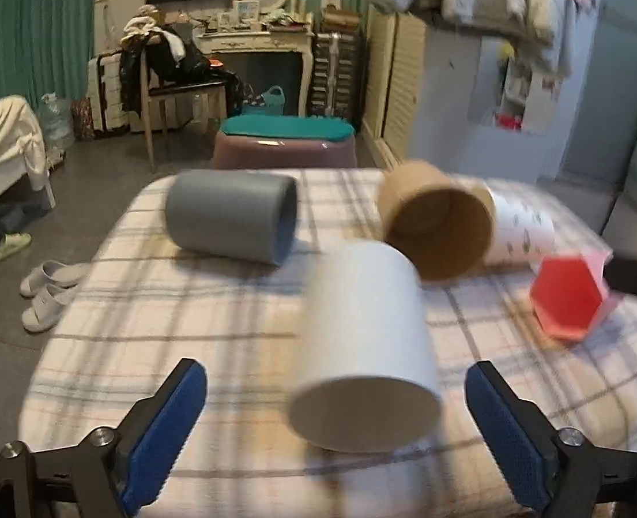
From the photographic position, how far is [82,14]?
2008 mm

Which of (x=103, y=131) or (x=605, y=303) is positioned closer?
(x=605, y=303)

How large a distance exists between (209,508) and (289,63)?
8.302ft

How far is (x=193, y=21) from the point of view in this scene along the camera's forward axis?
213.9 centimetres

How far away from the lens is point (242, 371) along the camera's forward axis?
20.3 cm

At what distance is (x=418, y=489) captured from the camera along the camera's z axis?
0.145 meters

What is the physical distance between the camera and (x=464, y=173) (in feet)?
4.271

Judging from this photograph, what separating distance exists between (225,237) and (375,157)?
6.010 ft

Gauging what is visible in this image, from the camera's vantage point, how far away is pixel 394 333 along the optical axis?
0.144m

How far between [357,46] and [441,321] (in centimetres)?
228.6

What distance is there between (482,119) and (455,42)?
313mm

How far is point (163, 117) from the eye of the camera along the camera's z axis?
6.630ft

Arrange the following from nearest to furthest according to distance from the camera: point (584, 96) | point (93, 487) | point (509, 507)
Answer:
point (93, 487) → point (509, 507) → point (584, 96)

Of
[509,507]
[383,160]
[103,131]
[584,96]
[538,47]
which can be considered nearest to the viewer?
[509,507]

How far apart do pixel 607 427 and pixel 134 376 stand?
312mm

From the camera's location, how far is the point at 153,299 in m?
0.247

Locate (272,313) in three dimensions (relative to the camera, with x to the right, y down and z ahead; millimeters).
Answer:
(-32, 38, 244)

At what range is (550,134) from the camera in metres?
1.210

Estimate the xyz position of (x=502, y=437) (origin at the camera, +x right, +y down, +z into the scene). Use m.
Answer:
(0.047, 0.046, 0.075)

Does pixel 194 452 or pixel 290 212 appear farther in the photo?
pixel 290 212

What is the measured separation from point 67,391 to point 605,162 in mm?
2016

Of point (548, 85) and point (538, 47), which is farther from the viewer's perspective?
point (548, 85)

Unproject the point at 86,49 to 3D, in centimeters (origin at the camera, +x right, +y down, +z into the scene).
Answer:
(-204.5, -183.0, 220.0)
